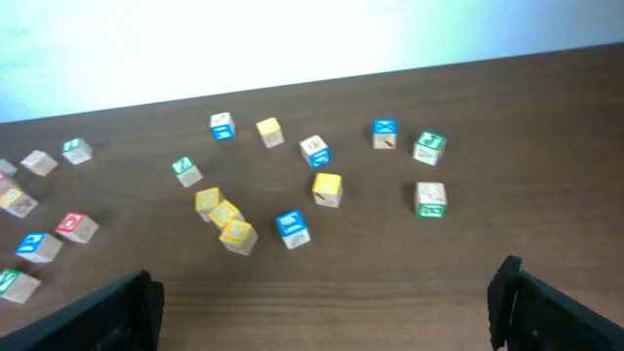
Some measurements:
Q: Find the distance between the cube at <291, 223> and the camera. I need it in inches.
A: 15.0 inches
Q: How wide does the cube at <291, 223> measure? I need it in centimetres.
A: 3.1 centimetres
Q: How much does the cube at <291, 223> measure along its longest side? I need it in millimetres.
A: 43 millimetres
